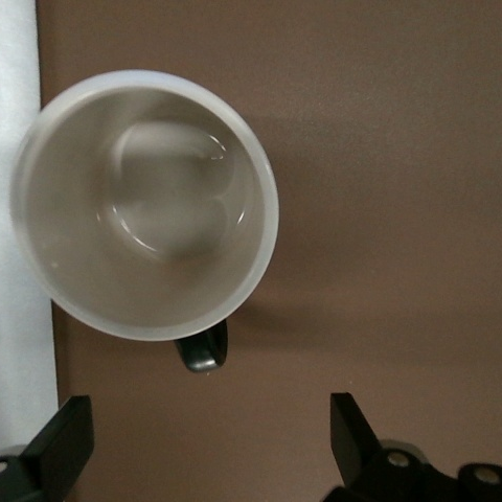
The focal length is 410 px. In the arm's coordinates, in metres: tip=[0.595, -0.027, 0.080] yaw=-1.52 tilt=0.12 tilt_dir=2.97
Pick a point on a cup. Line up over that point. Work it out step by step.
Cup: pixel (144, 198)
Where the gripper would land: (217, 358)
Gap right in the picture ≈ -0.041 m
Gap up in the picture ≈ 0.074 m
Picture right, in the arm's axes = (cos(yaw), sin(yaw)) = (cos(-1.52), sin(-1.52)) = (0.051, -0.999)
Picture up, in the arm's axes = (-sin(yaw), cos(yaw)) = (0.999, 0.051)
Move = gap right × picture right + gap up × picture up = -0.041 × (0.051, -0.999) + 0.074 × (0.999, 0.051) = (0.072, 0.045) m
New position = tip + move = (0.595, -0.027) + (0.072, 0.045) = (0.667, 0.018) m
Distance to move = √(0.072² + 0.045²) = 0.085 m
Already lined up (within 0.02 m)? 0.085 ≥ 0.02, so no
